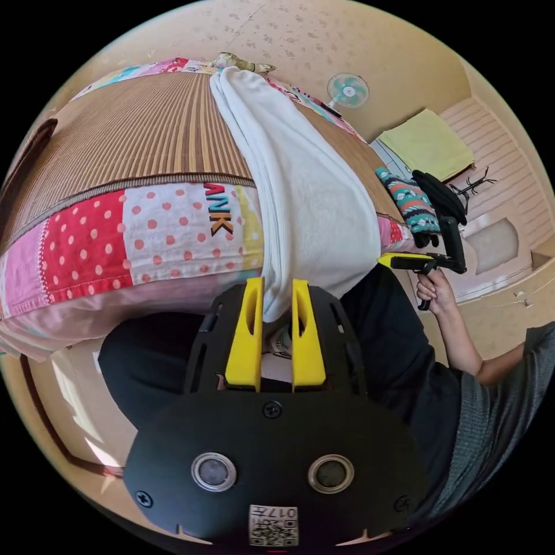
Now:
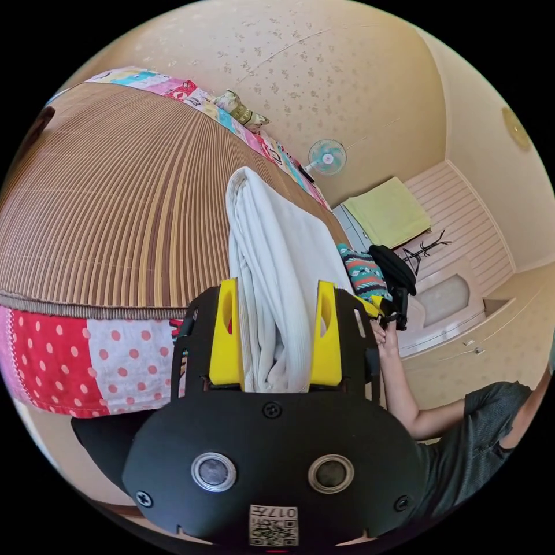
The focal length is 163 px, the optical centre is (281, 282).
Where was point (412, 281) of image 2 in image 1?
[462, 211]
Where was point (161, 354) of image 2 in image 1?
[194, 207]
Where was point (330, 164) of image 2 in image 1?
[353, 96]
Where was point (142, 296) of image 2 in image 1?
[179, 168]
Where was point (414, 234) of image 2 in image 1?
[459, 169]
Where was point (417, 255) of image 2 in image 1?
[465, 192]
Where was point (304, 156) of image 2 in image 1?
[323, 93]
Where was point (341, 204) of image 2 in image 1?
[377, 139]
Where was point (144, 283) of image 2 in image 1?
[181, 161]
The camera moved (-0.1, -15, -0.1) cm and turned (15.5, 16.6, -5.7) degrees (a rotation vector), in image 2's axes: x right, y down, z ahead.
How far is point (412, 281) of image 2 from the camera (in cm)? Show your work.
In image 1: (462, 211)
Lens distortion: too large to triangulate
Depth by eye ~ 103.9 cm
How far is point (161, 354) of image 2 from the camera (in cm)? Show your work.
In image 1: (194, 207)
Lens distortion: too large to triangulate
Depth by eye ~ 16.1 cm
